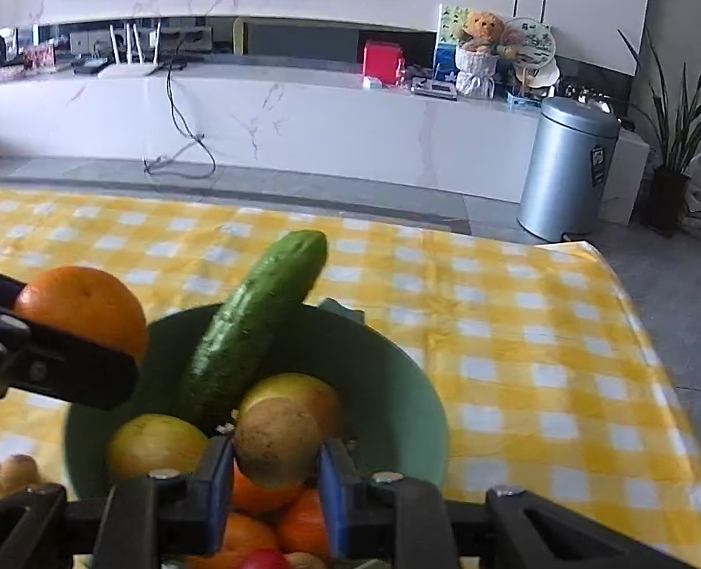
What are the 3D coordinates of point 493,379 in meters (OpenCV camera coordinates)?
(0.114, 0.073, 0.425)

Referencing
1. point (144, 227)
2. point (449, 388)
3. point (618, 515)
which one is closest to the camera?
point (618, 515)

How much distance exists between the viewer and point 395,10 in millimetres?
1728

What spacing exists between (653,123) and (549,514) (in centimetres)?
208.7

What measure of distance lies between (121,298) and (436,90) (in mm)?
1717

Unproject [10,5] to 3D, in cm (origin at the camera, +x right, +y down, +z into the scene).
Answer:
(-132.3, -117.2, 173.6)

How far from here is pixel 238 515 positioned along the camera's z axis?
0.26m

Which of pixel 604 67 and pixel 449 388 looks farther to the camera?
pixel 604 67

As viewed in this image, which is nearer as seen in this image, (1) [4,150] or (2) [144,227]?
(2) [144,227]

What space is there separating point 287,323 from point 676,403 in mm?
347

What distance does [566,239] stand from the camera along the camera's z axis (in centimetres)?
155.1

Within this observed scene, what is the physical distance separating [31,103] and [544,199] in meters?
1.77

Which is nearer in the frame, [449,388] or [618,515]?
[618,515]

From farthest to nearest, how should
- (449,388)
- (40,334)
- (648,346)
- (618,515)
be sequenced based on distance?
(648,346) → (449,388) → (618,515) → (40,334)

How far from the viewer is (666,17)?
1.62 meters

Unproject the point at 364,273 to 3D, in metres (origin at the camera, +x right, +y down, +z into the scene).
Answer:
(0.013, -0.011, 0.541)

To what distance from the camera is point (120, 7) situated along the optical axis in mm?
1754

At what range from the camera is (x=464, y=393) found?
0.41 metres

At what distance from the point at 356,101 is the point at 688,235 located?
4.313 ft

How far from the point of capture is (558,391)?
418mm

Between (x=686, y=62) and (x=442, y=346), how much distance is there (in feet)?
6.28

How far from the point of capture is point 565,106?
58.26 inches

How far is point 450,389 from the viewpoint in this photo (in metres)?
0.41
